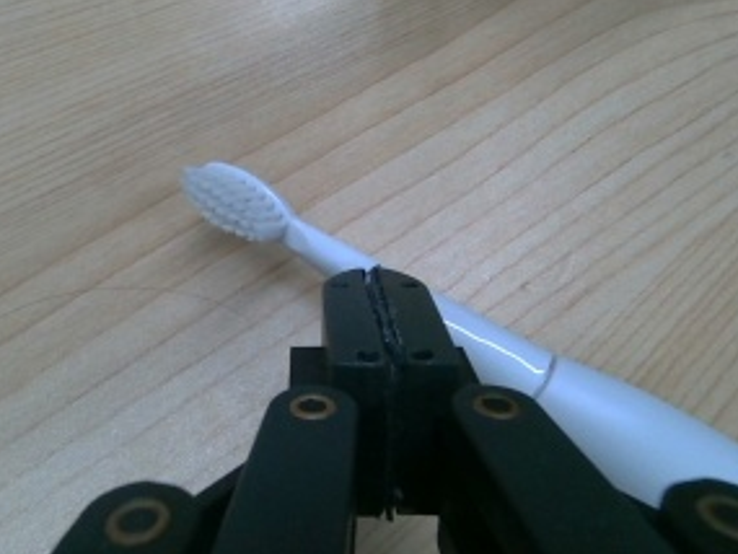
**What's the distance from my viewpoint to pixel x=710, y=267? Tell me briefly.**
About 0.142m from the camera.

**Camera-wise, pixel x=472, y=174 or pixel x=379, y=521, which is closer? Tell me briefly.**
Going with pixel x=379, y=521.

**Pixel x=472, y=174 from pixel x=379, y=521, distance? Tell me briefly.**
Best guess: 0.085m.

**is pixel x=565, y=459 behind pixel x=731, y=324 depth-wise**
No

